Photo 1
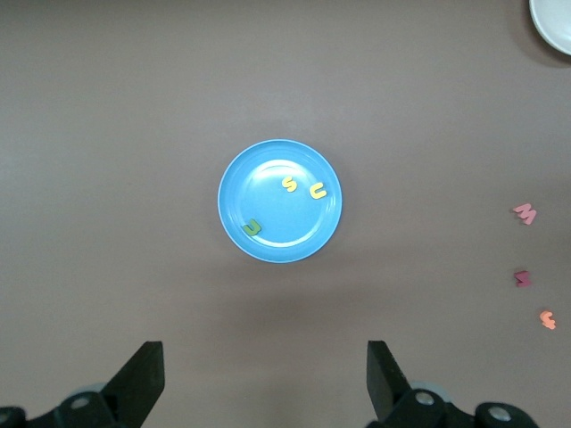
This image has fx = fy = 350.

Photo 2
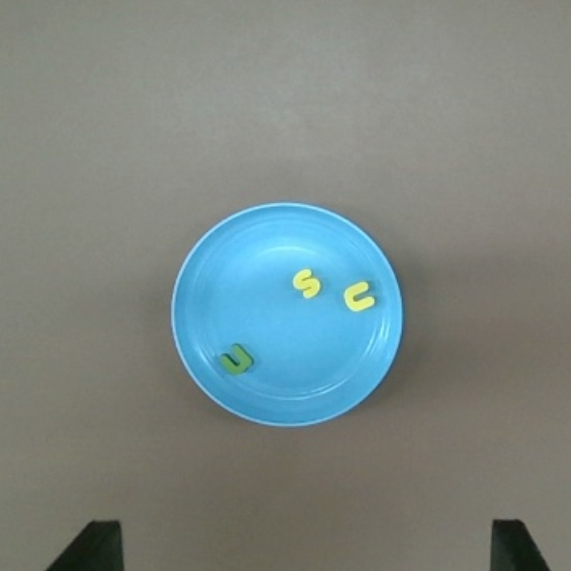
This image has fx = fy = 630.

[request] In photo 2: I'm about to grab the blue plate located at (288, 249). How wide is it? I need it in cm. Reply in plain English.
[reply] Maybe 20.0 centimeters.
